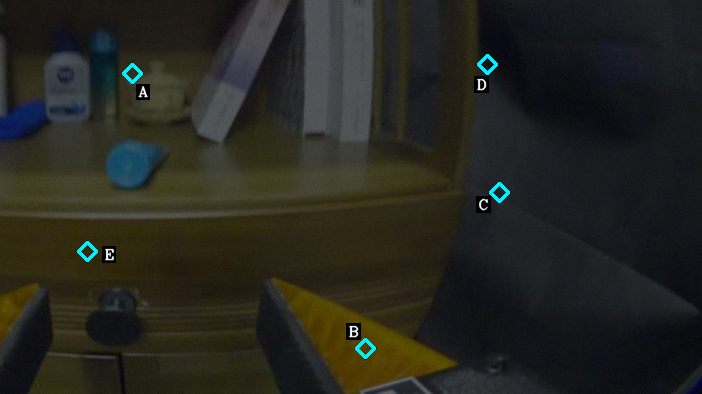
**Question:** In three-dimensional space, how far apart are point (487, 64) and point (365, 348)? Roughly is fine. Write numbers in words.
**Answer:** eighty-eight centimetres

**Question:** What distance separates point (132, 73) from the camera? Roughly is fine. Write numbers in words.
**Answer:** forty-seven centimetres

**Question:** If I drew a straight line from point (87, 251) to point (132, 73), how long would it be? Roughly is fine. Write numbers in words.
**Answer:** thirty-four centimetres

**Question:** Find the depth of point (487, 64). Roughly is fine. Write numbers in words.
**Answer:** eighty-seven centimetres

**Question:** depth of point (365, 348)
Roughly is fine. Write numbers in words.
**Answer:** twelve centimetres

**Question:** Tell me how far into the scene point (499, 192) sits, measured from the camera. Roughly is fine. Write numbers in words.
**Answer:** eighty-nine centimetres

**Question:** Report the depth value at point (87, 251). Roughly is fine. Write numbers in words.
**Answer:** twenty-four centimetres

